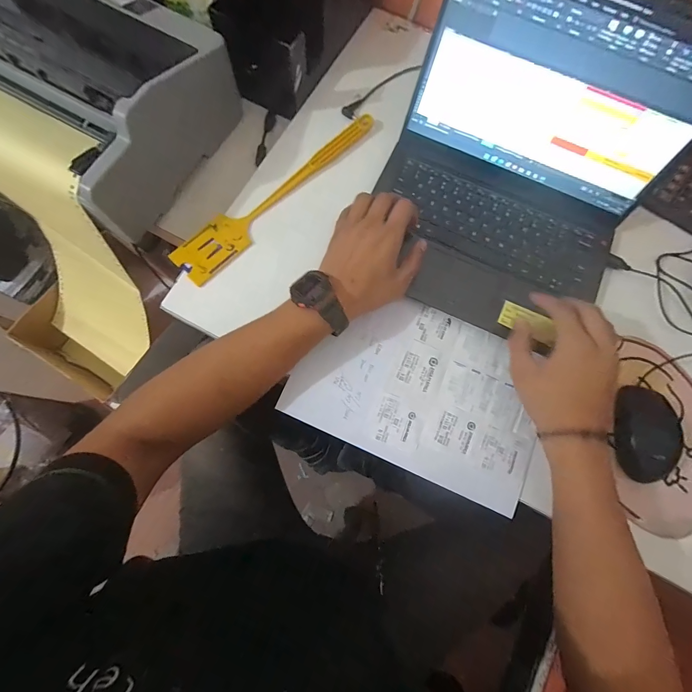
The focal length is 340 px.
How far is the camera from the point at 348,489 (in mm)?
1069

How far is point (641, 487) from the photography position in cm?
39.7

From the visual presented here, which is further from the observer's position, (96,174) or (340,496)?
(340,496)

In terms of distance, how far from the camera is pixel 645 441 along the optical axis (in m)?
0.373

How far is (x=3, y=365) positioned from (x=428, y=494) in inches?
55.28

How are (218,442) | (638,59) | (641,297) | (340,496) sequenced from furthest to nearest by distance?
(340,496)
(218,442)
(641,297)
(638,59)

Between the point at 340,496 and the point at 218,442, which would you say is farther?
the point at 340,496

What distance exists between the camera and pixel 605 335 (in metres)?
0.343

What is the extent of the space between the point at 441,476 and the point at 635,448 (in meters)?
0.213

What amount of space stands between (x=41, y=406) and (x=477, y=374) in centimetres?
116.4

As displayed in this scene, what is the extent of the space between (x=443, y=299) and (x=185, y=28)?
45.4 centimetres

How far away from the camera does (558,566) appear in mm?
344

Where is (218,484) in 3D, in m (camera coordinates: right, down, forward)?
(-0.213, 0.231, 0.572)

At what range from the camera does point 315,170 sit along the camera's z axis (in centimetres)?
47.7

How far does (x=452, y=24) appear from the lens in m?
0.382

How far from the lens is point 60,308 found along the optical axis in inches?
29.67

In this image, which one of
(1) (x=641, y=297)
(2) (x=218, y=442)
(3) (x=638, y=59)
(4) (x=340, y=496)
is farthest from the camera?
(4) (x=340, y=496)

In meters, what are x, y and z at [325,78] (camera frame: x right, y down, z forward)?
(-0.031, -0.396, 0.508)

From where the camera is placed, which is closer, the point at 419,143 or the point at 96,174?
the point at 96,174

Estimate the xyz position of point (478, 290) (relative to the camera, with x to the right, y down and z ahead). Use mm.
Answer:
(169, -71, 437)

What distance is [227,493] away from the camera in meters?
0.578

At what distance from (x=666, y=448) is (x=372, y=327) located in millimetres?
346

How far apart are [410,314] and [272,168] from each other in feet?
0.926
